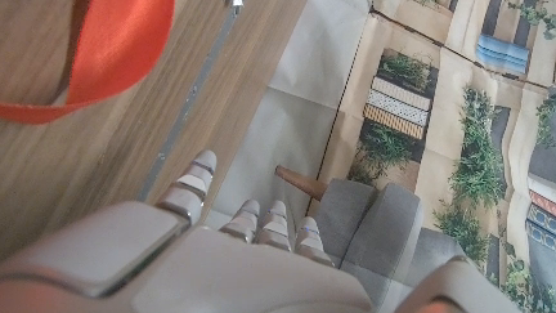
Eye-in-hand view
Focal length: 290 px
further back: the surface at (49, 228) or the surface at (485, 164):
The surface at (485, 164)
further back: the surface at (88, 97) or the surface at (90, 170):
The surface at (90, 170)
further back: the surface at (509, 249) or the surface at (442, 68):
The surface at (442, 68)
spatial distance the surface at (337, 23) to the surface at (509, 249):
528 mm
